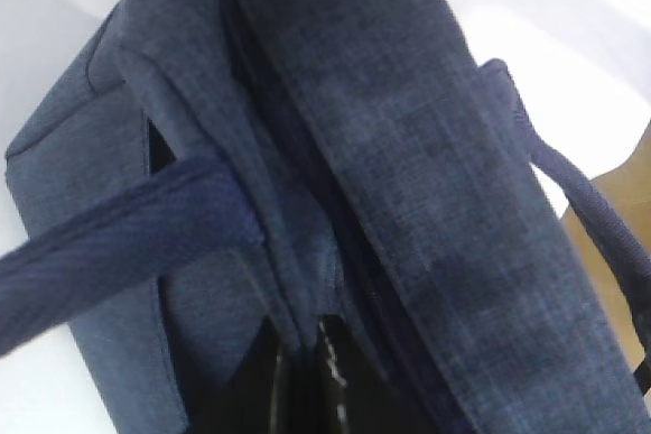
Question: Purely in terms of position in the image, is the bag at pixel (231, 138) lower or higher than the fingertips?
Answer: higher

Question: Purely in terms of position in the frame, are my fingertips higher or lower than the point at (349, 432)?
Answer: higher

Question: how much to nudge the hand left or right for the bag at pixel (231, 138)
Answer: left 0.014 m

